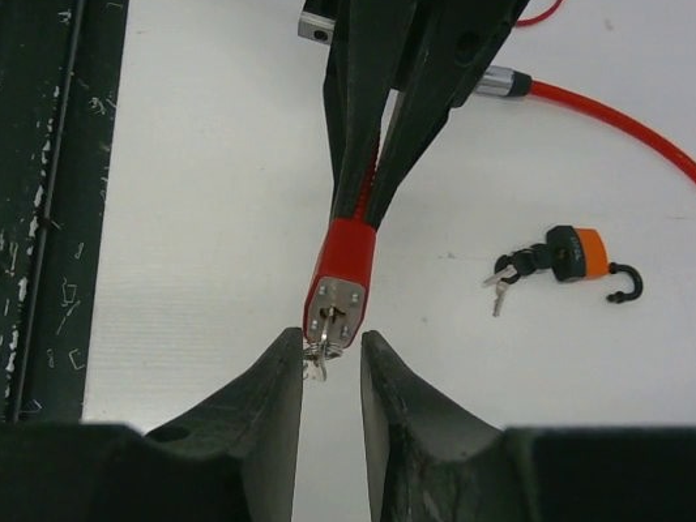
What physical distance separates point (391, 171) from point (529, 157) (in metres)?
0.340

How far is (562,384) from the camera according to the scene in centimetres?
39.6

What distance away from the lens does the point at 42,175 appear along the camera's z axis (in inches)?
14.34

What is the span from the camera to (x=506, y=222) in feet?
1.449

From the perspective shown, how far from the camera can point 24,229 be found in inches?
13.65

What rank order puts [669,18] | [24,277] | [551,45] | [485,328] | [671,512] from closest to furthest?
1. [671,512]
2. [24,277]
3. [485,328]
4. [551,45]
5. [669,18]

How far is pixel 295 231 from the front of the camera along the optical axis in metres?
0.394

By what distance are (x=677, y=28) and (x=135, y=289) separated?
2.113ft

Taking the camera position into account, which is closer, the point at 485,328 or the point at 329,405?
the point at 329,405

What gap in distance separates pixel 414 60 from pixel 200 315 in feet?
0.810

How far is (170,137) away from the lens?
40.1 cm

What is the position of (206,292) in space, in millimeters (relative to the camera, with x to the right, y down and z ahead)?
(-100, 23, 361)

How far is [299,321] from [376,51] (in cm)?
23.7

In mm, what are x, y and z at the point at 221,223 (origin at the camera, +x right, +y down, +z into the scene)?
(-95, -28, 383)

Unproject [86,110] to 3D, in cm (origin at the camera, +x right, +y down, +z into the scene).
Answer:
(-21.3, -12.3, 41.2)

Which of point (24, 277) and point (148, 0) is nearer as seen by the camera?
point (24, 277)

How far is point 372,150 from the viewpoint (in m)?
0.176

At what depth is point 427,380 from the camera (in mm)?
373

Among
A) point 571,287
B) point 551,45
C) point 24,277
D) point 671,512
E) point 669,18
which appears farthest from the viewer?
point 669,18

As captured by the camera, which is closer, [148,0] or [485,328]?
[485,328]

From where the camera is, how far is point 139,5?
44.2cm

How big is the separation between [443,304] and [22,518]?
1.249 feet

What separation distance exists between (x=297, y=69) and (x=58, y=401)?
0.325m
